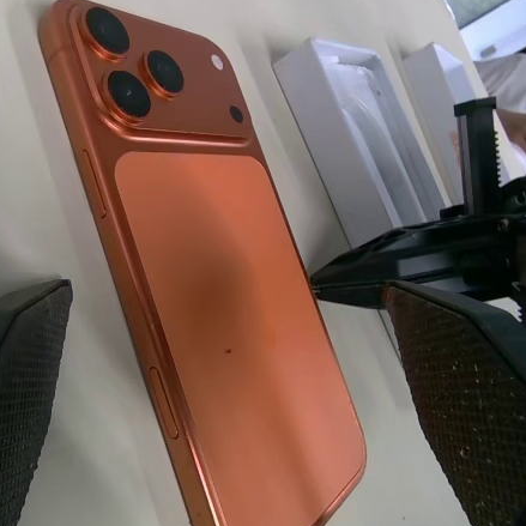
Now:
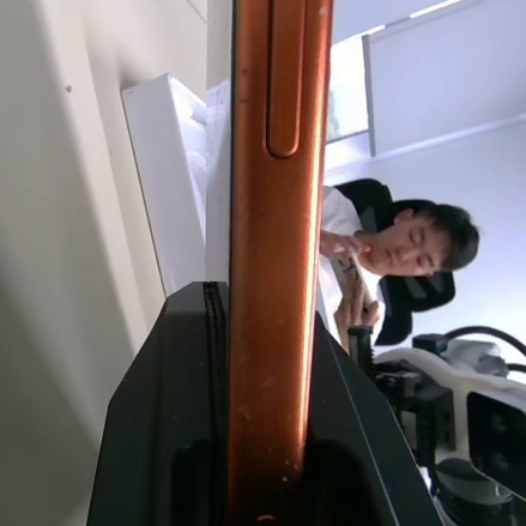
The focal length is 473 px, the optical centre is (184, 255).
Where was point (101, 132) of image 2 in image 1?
[263, 110]
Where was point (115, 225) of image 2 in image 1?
[292, 187]
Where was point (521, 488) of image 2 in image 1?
out of view
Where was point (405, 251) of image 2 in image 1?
out of view
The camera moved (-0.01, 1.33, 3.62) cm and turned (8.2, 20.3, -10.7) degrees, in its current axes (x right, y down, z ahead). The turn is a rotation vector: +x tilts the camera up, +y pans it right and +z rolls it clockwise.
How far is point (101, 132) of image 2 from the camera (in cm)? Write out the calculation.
In image 1: (263, 110)
Lens distortion: small
Corrected for the turn = (263, 110) rotated by (-8.2, -20.3, 10.7) degrees = (113, 183)
Parallax in y = 183 - 132 = 51 px
Pixels from centre = 183 - 255 = -72 px
Depth = (focal length * move down - pixels from centre * move ahead) / parallax = (473 * 1.33 - (-72) * 3.62) / 51 = (629.09 - (-260.64)) / 51 = 889.73 / 51 = 17.4 cm
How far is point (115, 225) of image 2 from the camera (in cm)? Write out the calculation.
In image 1: (292, 187)
Lens distortion: small
Corrected for the turn = (292, 187) rotated by (-8.2, -20.3, 10.7) degrees = (127, 261)
Parallax in y = 261 - 225 = 36 px
Pixels from centre = 261 - 255 = 6 px
Depth = (focal length * move down - pixels from centre * move ahead) / parallax = (473 * 1.33 - 6 * 3.62) / 36 = (629.09 - 21.72) / 36 = 607.37 / 36 = 16.9 cm
